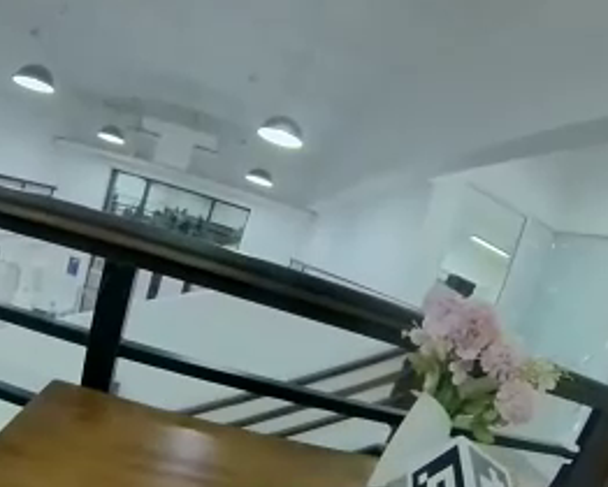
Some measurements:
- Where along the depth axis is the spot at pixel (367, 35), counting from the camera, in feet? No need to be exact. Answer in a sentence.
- From where the picture was taken, the spot at pixel (367, 35) is about 11ft away.
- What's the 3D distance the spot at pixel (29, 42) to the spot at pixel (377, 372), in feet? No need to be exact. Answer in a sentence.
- The real-world distance between the spot at pixel (29, 42) and the spot at pixel (377, 372) is approximately 18ft.
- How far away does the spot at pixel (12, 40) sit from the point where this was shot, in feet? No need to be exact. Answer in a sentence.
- From the viewpoint of this photo, the spot at pixel (12, 40) is 11ft away.
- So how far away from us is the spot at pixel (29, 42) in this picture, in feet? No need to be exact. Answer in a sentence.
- The range from the camera to the spot at pixel (29, 42) is 12ft.
